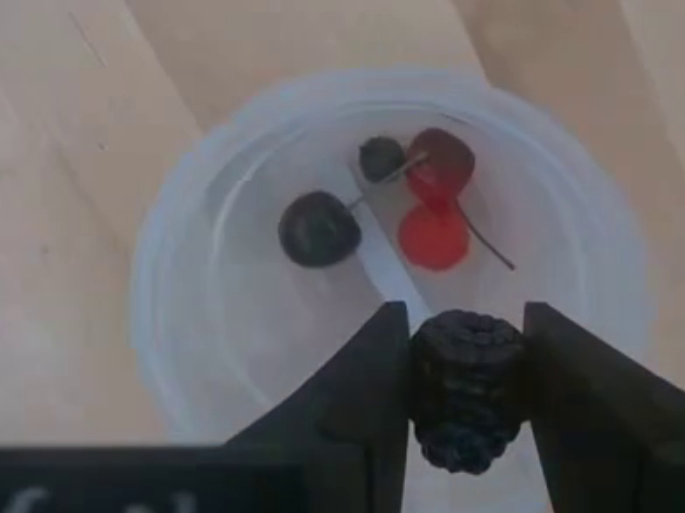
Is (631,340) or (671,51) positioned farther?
(631,340)

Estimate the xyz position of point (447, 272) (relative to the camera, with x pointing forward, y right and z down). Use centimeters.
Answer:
(19.9, 3.8, 0.5)

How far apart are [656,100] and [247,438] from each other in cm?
17.2

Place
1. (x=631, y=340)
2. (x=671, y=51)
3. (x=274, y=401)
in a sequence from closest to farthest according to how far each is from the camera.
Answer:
(x=671, y=51)
(x=631, y=340)
(x=274, y=401)

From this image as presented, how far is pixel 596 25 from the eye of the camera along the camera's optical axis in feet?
0.556

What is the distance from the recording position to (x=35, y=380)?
0.762ft

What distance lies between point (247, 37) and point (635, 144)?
0.132m

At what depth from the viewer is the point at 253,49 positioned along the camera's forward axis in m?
0.187

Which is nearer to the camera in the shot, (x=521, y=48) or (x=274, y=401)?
(x=521, y=48)

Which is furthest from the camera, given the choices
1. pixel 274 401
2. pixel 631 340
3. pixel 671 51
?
pixel 274 401

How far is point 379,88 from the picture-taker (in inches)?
7.28

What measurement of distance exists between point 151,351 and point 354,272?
0.269 feet

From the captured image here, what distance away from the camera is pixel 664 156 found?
0.177 m

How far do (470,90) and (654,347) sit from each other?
0.375 ft

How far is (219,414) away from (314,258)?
3.17 inches

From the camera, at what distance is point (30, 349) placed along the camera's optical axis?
22.9 cm

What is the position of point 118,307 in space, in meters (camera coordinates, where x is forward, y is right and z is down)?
(0.219, -0.080, 0.018)

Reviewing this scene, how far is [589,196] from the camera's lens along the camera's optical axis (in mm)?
184

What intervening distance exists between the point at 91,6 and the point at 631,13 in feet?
0.564

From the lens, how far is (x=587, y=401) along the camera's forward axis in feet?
0.222

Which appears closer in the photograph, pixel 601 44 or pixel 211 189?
pixel 601 44

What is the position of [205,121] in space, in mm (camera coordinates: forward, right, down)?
(196, -45, -45)

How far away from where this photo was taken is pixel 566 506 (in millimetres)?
79
